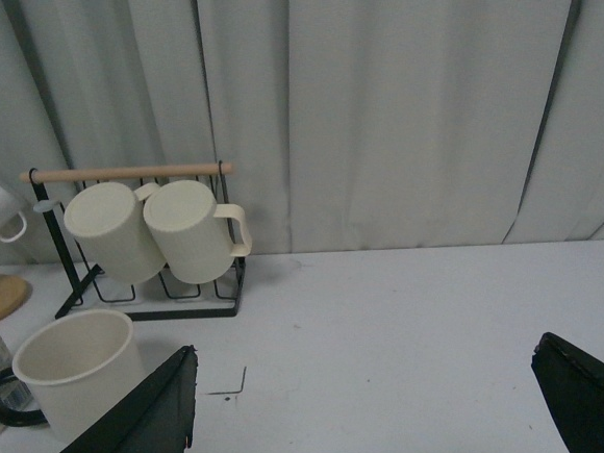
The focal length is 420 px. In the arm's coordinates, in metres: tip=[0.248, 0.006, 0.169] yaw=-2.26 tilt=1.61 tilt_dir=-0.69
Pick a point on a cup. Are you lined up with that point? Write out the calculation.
Cup: pixel (102, 216)
Spot straight below the gripper: below the image
Offset right in the image ≈ -0.234 m
Offset up in the image ≈ 0.319 m
Image right, in the arm's axes = (cos(yaw), sin(yaw)) = (cos(-2.26), sin(-2.26)) = (-0.636, -0.772)
Image up, in the arm's axes = (-sin(yaw), cos(yaw)) = (0.772, -0.636)
Move = offset right × image right + offset up × image up = -0.234 × (-0.636, -0.772) + 0.319 × (0.772, -0.636) = (0.395, -0.022) m
Goal = tip + move = (0.248, 0.006) + (0.395, -0.022) = (0.643, -0.016) m
Distance to move = √(0.395² + (-0.022)²) = 0.396 m
Lined up (within 0.02 m)? 0.396 ≥ 0.02, so no
